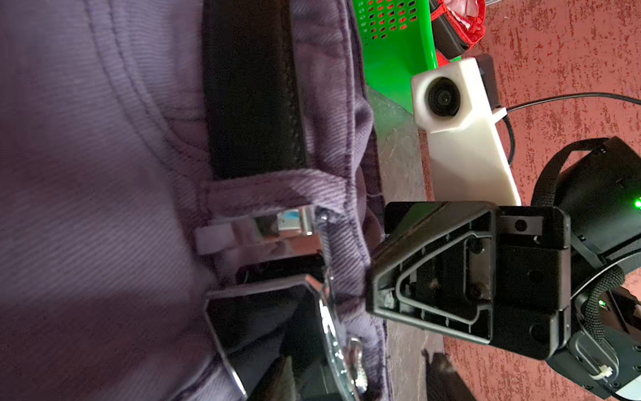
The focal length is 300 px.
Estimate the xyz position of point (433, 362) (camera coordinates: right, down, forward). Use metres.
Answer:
(0.033, 0.044, 0.086)

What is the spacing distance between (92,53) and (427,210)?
14.8cm

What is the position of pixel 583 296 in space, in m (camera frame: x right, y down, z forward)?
(0.193, 0.066, 0.198)

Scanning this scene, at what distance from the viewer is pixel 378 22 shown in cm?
33.5

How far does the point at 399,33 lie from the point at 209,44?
0.27 meters

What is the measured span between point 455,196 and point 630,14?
630mm

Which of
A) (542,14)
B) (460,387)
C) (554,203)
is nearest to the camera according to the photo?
(460,387)

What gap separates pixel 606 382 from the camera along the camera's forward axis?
0.20 m

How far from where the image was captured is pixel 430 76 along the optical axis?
0.567ft

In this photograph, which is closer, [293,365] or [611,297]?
[293,365]

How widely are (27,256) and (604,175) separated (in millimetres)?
270

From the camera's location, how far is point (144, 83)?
9.5 cm

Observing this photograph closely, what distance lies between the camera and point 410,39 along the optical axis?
30.9 cm

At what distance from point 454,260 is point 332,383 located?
0.295 ft

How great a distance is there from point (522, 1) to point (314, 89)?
68.7 centimetres

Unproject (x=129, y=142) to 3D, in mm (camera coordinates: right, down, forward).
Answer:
(-52, -15, 93)

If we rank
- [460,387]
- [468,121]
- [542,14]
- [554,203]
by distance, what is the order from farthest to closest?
[542,14], [554,203], [468,121], [460,387]

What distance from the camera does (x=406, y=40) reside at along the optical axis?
313 millimetres

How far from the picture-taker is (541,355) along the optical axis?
5.31 inches

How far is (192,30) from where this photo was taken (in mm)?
110

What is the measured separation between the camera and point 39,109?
77mm

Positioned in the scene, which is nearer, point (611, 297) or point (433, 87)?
point (433, 87)

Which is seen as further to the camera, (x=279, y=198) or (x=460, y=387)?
(x=279, y=198)
